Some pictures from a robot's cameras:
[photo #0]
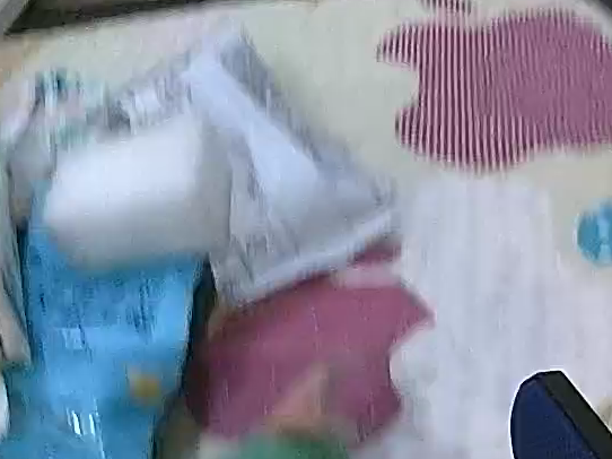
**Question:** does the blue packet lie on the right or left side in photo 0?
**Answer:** left

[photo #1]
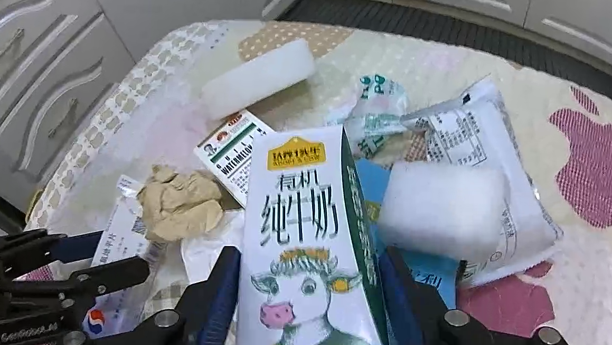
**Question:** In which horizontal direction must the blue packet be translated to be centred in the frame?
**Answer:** left

